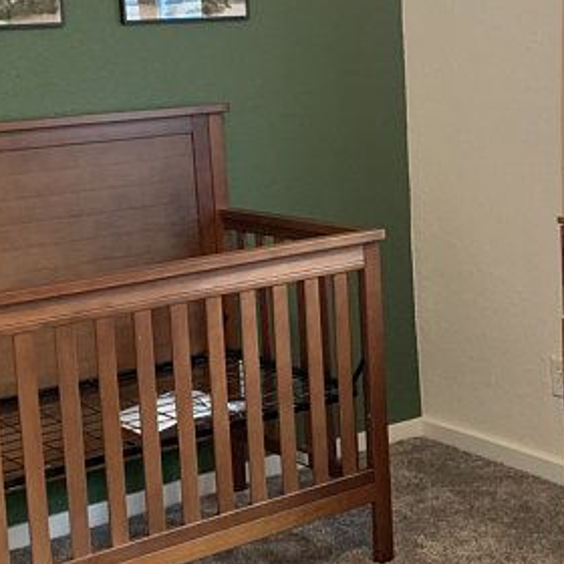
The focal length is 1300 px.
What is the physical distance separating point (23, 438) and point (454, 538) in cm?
126

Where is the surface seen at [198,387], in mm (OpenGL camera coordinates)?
(-223, -282, -3500)

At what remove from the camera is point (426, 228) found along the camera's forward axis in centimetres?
414

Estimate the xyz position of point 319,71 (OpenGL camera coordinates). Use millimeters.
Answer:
(113, 640, -3939)

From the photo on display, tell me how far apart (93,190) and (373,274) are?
83cm

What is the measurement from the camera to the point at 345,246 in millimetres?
3143

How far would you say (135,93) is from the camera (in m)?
3.61

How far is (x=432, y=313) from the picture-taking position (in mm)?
4179

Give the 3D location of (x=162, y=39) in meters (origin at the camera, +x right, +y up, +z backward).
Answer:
(-0.34, 0.68, -3.64)

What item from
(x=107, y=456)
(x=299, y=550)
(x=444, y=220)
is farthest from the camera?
(x=444, y=220)

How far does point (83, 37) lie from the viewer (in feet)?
11.5

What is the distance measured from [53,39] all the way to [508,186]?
4.50 ft

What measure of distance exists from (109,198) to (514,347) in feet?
4.24

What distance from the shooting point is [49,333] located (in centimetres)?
347

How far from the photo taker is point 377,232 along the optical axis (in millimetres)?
3157

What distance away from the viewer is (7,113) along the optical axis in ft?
11.2

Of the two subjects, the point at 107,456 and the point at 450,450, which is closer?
the point at 107,456

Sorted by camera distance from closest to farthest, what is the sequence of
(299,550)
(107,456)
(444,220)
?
(107,456), (299,550), (444,220)

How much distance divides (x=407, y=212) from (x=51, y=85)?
128cm

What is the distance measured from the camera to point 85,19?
350cm

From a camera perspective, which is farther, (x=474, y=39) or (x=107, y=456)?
(x=474, y=39)

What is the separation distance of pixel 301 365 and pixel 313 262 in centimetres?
77

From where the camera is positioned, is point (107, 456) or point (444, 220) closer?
point (107, 456)
